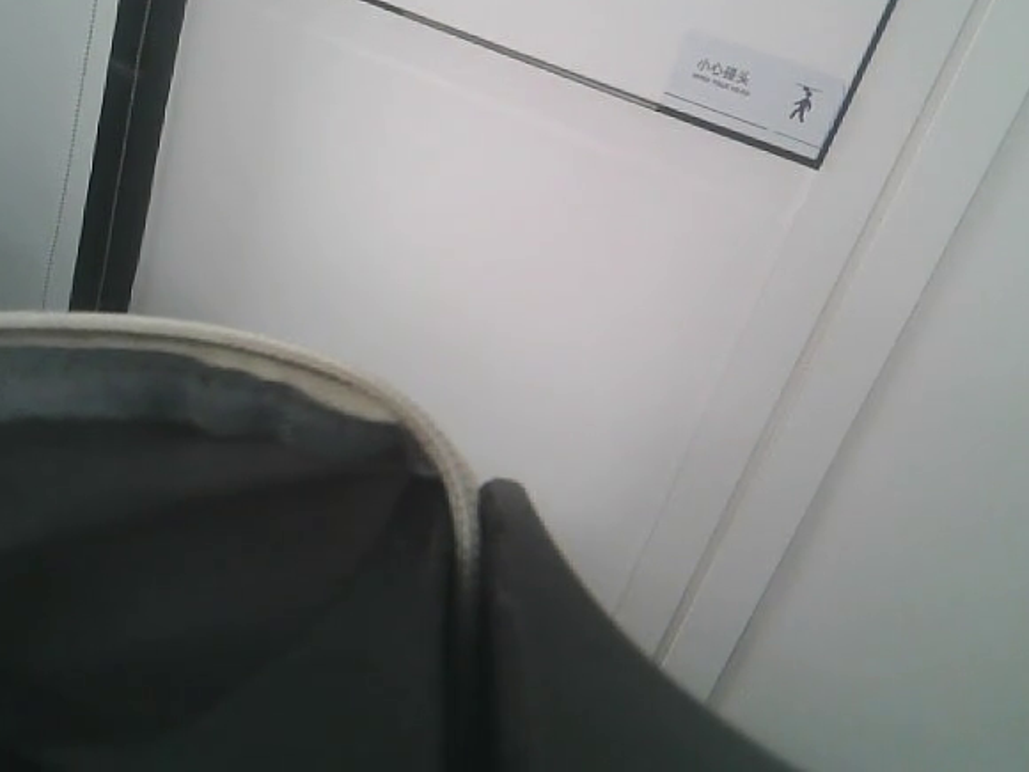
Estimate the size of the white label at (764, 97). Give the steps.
True span ≈ 13.4 cm
Endpoints: (676, 65), (833, 122)
Span in the image = √((833 - 676)² + (122 - 65)²) = 167 px
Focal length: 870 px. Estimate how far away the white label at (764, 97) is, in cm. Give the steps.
Distance from the camera = focal length · true span / span in the image = 870 · 13.4 / 167 = 69.8 cm
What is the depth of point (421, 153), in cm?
83.8
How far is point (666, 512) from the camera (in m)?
0.844
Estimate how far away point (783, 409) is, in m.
0.786
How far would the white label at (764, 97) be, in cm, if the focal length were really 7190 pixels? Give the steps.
Distance from the camera = focal length · true span / span in the image = 7190 · 13.4 / 167 = 576.9 cm
